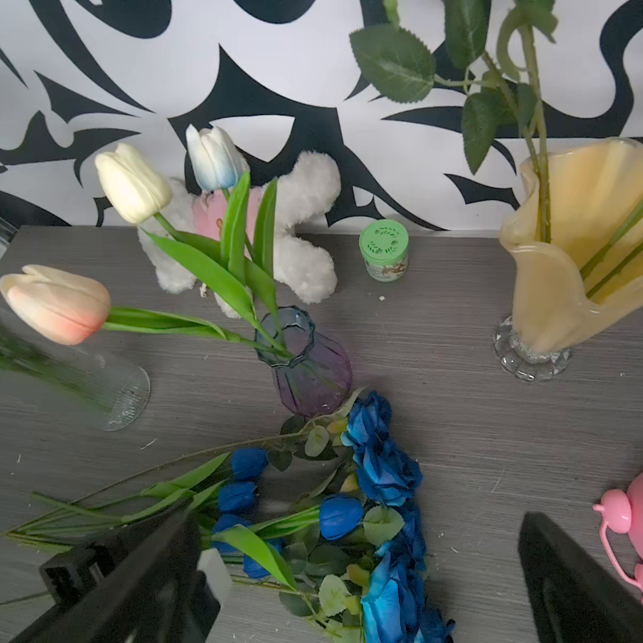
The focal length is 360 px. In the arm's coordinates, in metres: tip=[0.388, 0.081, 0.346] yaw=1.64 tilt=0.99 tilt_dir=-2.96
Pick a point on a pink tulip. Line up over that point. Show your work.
Pink tulip: at (56, 300)
Where the gripper would land: (422, 540)
Gap right in the picture ≈ -0.181 m
Gap up in the picture ≈ 0.101 m
Picture right, in the arm's axes = (cos(yaw), sin(yaw)) = (cos(1.64), sin(1.64)) = (-0.069, 0.998)
Picture up, in the arm's axes = (-sin(yaw), cos(yaw)) = (-0.998, -0.069)
Move = gap right × picture right + gap up × picture up = -0.181 × (-0.069, 0.998) + 0.101 × (-0.998, -0.069) = (-0.088, -0.188) m
Target = tip + move = (0.388, 0.081) + (-0.088, -0.188) = (0.300, -0.107) m
Distance to move = √((-0.088)² + (-0.188)²) = 0.208 m
Lined up already (within 0.02 m)? 0.208 ≥ 0.02, so no
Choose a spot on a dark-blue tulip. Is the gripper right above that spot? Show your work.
Dark-blue tulip: at (342, 512)
Where the gripper would land: (422, 540)
Gap right in the picture ≈ -0.069 m
Gap up in the picture ≈ 0.019 m
Picture right, in the arm's axes = (cos(yaw), sin(yaw)) = (cos(1.64), sin(1.64)) = (-0.069, 0.998)
Picture up, in the arm's axes = (-sin(yaw), cos(yaw)) = (-0.998, -0.069)
Move = gap right × picture right + gap up × picture up = -0.069 × (-0.069, 0.998) + 0.019 × (-0.998, -0.069) = (-0.014, -0.070) m
Target = tip + move = (0.388, 0.081) + (-0.014, -0.070) = (0.374, 0.011) m
Distance to move = √((-0.014)² + (-0.070)²) = 0.071 m
Lined up (within 0.02 m)? 0.071 ≥ 0.02, so no
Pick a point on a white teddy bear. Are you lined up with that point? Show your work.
White teddy bear: at (309, 188)
Where the gripper would land: (422, 540)
Gap right in the picture ≈ -0.123 m
Gap up in the picture ≈ 0.367 m
Picture right, in the arm's axes = (cos(yaw), sin(yaw)) = (cos(1.64), sin(1.64)) = (-0.069, 0.998)
Picture up, in the arm's axes = (-sin(yaw), cos(yaw)) = (-0.998, -0.069)
Move = gap right × picture right + gap up × picture up = -0.123 × (-0.069, 0.998) + 0.367 × (-0.998, -0.069) = (-0.358, -0.148) m
Target = tip + move = (0.388, 0.081) + (-0.358, -0.148) = (0.030, -0.067) m
Distance to move = √((-0.358)² + (-0.148)²) = 0.387 m
Lined up (within 0.02 m)? 0.387 ≥ 0.02, so no
